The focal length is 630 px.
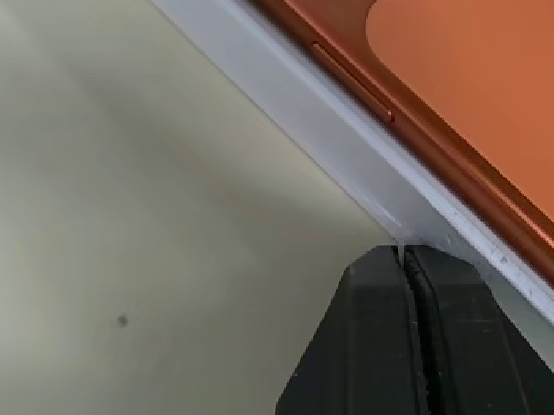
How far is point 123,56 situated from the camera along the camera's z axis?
0.361ft

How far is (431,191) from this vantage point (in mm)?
87

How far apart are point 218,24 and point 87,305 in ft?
0.16

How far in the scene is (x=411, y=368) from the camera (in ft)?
0.20

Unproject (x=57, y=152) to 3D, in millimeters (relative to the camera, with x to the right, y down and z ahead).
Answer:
(-34, -9, 102)

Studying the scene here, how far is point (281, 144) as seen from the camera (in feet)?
0.35

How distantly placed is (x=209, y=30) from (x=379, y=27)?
2.9 cm

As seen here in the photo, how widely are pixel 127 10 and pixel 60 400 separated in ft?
0.22

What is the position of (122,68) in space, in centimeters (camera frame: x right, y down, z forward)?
(-2.6, -2.4, 10.9)

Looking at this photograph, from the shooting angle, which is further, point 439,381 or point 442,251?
point 442,251

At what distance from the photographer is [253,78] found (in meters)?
0.10

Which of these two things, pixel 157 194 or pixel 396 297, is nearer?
pixel 396 297

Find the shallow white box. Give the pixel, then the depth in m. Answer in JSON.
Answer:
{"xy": [313, 131], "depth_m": 0.099}

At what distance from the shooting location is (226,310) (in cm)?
9.6

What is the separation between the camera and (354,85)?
89 mm

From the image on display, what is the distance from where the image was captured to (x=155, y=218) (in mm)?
100

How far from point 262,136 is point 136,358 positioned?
42 mm
